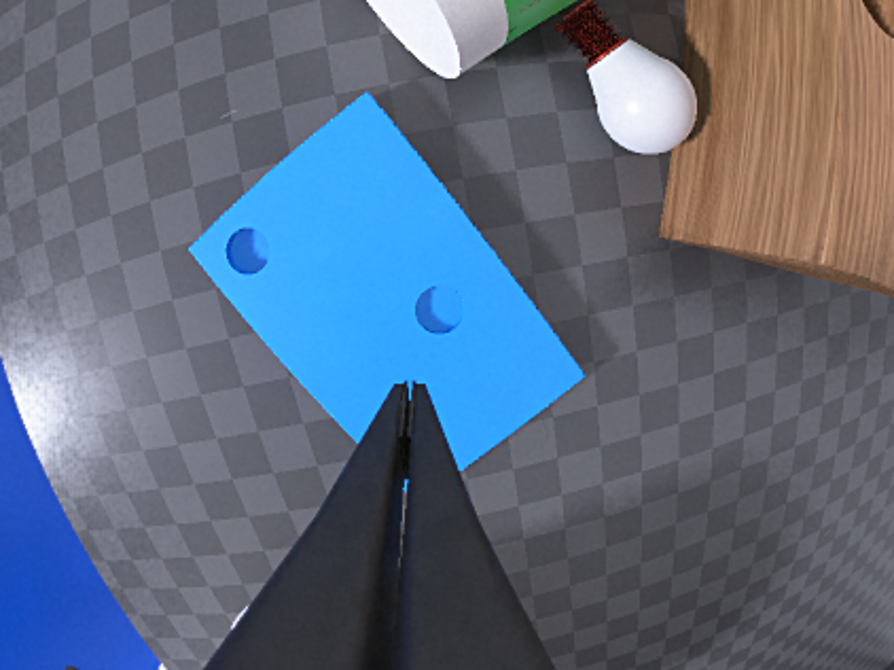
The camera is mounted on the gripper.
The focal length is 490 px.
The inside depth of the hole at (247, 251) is 0.5 cm.
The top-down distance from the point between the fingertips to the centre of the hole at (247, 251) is 6.0 cm.
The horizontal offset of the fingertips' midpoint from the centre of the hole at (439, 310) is 1.8 cm.
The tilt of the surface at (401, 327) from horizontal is 0°.
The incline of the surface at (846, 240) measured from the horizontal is 0°.
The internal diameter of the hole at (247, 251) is 1.4 cm.
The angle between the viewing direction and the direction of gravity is 15°.
